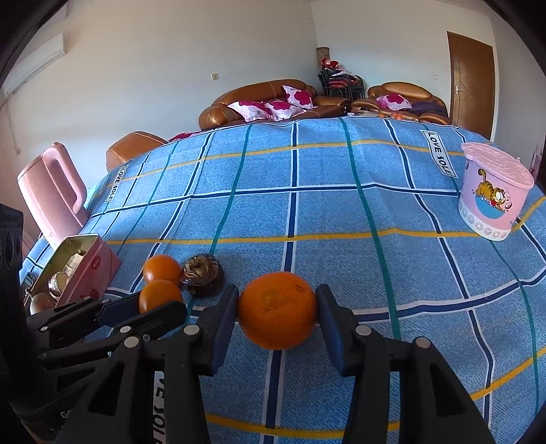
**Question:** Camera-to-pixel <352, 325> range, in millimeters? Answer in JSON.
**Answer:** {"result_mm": 80}

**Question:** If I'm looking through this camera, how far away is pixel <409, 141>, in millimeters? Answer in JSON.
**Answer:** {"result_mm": 246}

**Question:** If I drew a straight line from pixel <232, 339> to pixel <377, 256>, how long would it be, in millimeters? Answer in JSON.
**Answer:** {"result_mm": 130}

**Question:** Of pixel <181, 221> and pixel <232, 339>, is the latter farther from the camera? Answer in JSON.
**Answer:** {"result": false}

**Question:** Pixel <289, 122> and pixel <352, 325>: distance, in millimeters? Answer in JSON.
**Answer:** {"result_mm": 329}

